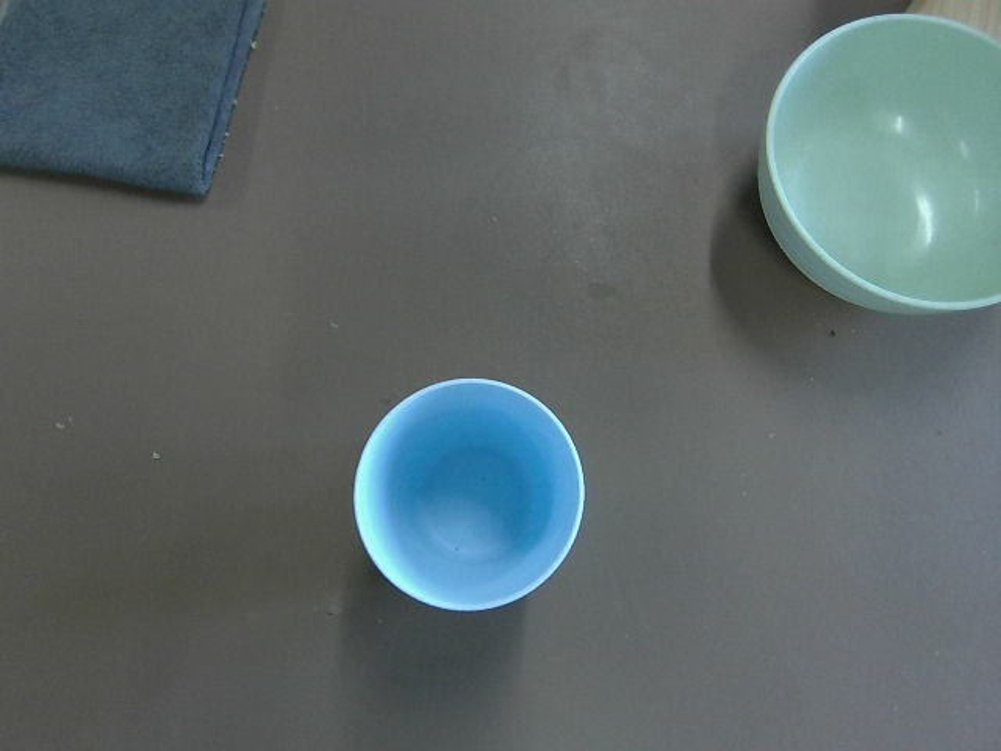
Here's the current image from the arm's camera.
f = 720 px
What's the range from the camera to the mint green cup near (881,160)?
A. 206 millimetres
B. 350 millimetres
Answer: B
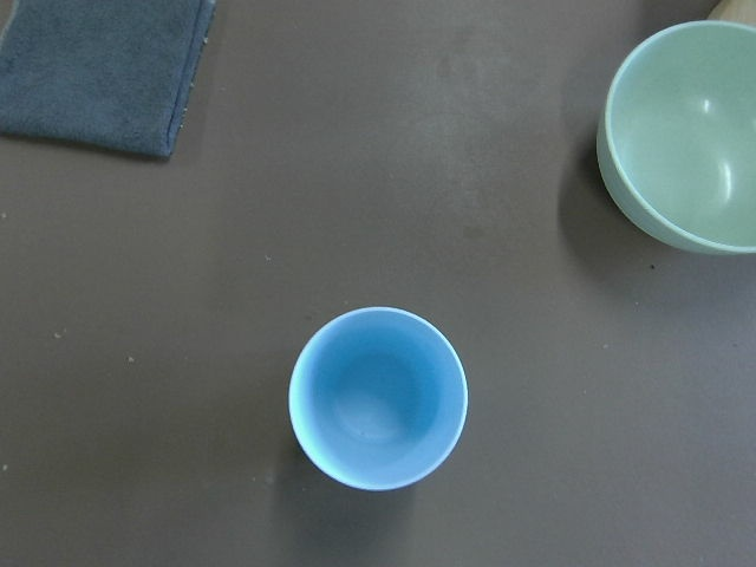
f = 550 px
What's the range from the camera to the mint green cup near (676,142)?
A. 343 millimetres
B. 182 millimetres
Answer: A
